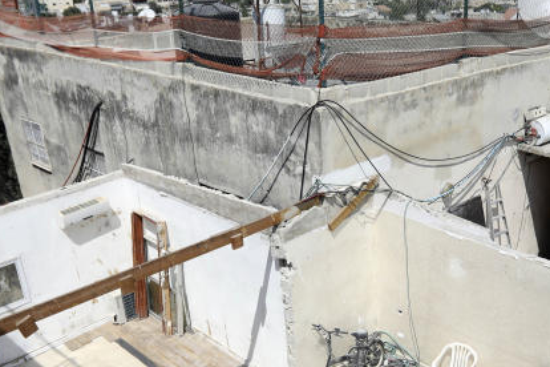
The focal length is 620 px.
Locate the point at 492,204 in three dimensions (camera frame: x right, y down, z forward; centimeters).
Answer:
(448, 42, 1227)

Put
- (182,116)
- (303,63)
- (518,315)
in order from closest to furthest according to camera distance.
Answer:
1. (518,315)
2. (303,63)
3. (182,116)

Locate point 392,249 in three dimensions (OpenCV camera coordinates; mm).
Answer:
(1953, 1087, 9913)

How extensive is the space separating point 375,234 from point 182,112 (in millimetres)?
4374

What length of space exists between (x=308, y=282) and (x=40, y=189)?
1069 cm

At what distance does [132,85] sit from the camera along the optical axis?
507 inches

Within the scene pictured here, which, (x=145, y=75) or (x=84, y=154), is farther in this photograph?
(x=84, y=154)

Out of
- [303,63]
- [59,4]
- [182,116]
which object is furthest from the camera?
[59,4]

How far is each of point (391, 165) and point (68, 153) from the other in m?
8.66

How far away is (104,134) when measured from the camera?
46.5 feet

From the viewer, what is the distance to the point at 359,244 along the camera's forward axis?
32.7ft

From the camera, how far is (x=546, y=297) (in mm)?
7970

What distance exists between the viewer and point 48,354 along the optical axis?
11.7 m

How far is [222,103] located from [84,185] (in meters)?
3.15

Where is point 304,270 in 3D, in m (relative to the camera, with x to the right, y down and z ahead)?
(0.48, 1.34, 9.28)

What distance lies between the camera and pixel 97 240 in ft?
40.9

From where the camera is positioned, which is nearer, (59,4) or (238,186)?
(238,186)

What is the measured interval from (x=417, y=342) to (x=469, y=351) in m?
1.12

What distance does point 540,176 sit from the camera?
13.3 metres

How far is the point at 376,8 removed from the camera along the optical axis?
11.2 meters

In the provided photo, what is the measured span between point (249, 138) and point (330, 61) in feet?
6.24

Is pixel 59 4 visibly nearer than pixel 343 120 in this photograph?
No

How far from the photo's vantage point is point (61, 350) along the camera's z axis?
11.8 metres
